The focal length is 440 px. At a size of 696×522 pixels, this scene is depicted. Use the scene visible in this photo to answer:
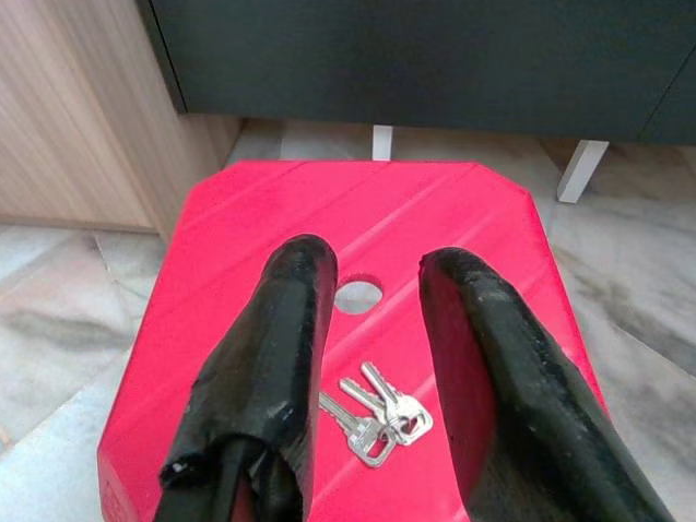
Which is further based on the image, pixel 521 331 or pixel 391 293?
pixel 391 293

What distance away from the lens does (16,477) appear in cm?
61.4

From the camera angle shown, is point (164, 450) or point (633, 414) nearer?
point (164, 450)

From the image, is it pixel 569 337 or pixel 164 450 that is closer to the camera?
pixel 164 450

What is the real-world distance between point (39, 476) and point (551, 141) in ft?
3.867

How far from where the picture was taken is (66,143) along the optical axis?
0.645 m

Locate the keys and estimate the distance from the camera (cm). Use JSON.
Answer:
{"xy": [376, 417], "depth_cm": 22.2}

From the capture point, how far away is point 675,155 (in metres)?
1.020

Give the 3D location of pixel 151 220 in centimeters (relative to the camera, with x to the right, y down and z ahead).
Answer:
(-34.2, -7.1, 76.2)

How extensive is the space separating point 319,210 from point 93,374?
0.593 m

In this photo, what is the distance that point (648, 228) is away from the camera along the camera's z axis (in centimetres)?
88.9

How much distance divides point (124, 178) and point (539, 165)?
33.67 inches

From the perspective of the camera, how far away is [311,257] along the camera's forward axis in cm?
8.2

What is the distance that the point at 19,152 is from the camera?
2.208 feet

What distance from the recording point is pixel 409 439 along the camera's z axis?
0.214 meters

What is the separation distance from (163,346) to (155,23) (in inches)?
23.30

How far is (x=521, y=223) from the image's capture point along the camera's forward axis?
310 millimetres

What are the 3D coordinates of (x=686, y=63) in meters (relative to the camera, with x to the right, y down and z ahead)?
(0.464, -0.270, 0.604)
